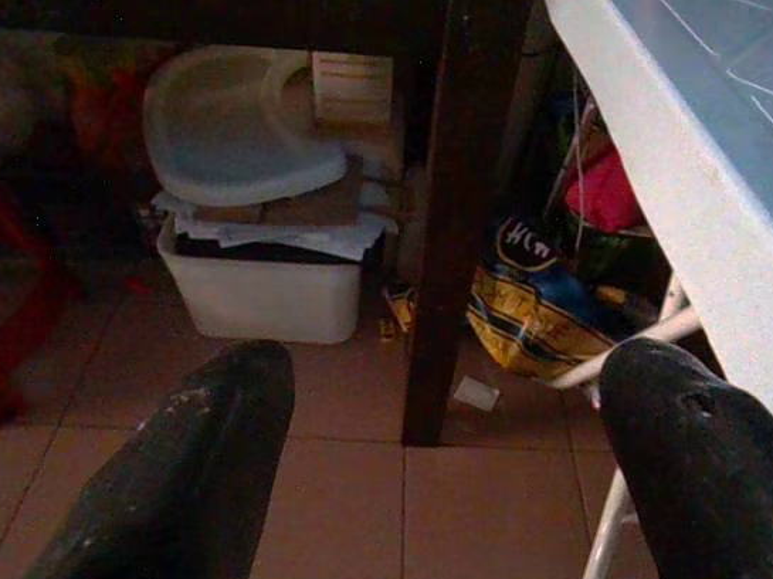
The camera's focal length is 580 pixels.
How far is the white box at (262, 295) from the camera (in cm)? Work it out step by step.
Real size ≈ 30.7 cm
Endpoints: (171, 274), (357, 317)
Size in pixels = √((357 - 171)² + (317 - 274)²) = 191 px
Distance from the camera = focal length × real size / size in pixels = 580 × 30.7 / 191 = 93.2 cm
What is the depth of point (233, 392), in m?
0.076
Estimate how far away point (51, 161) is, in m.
1.018
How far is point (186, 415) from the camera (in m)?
0.071
